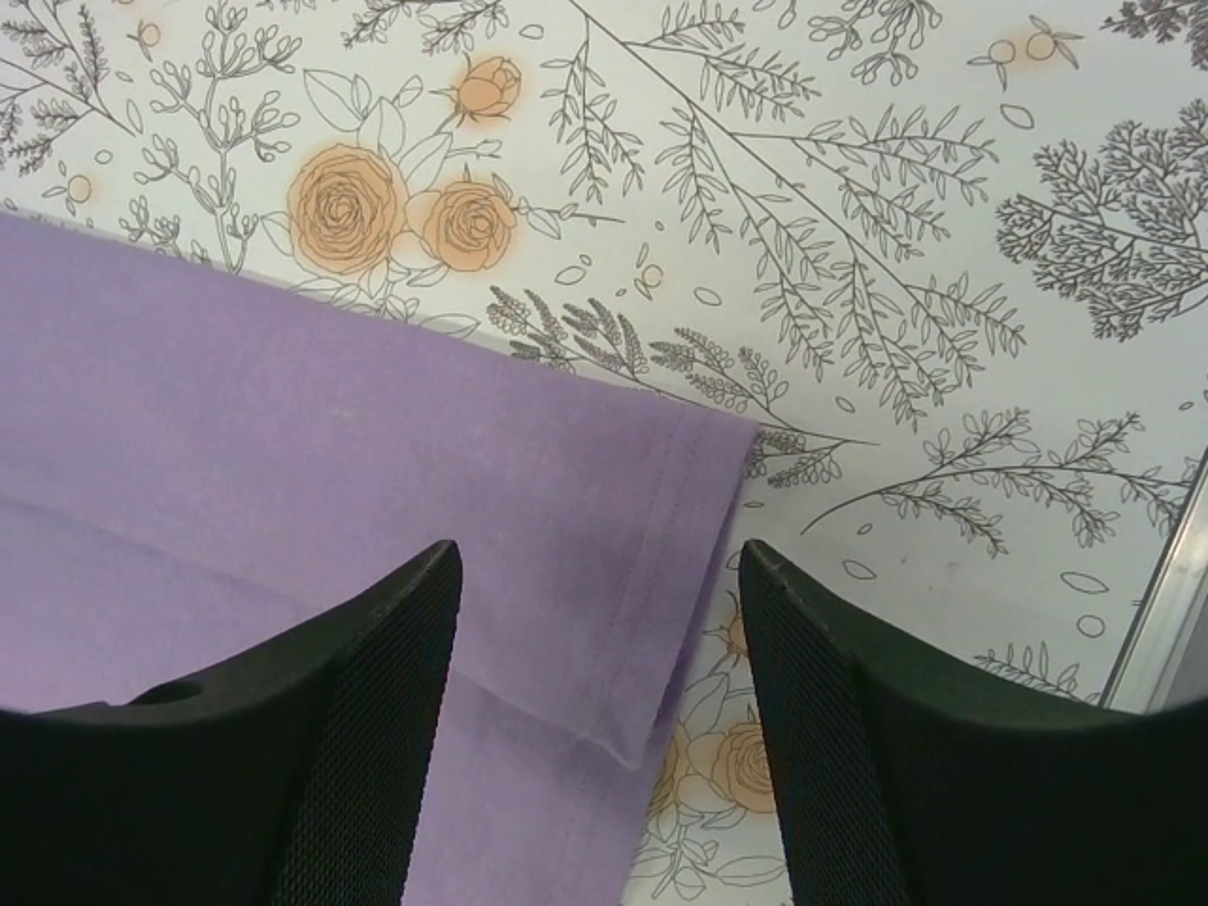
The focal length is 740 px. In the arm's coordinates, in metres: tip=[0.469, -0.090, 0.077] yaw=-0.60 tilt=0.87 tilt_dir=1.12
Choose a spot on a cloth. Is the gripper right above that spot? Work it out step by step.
Cloth: pixel (229, 452)
Spot straight below the gripper: (639, 526)
Offset right in the picture ≈ -0.131 m
Offset up in the picture ≈ 0.021 m
Picture right, in the arm's axes = (cos(yaw), sin(yaw)) = (cos(-0.60), sin(-0.60)) = (0.825, -0.565)
Picture up, in the arm's axes = (-sin(yaw), cos(yaw)) = (0.565, 0.825)
Move = offset right × picture right + offset up × picture up = -0.131 × (0.825, -0.565) + 0.021 × (0.565, 0.825) = (-0.096, 0.091) m
Goal = tip + move = (0.469, -0.090) + (-0.096, 0.091) = (0.373, 0.001) m
Distance to move = √((-0.096)² + 0.091²) = 0.132 m
Lined up (within 0.02 m)? 0.132 ≥ 0.02, so no
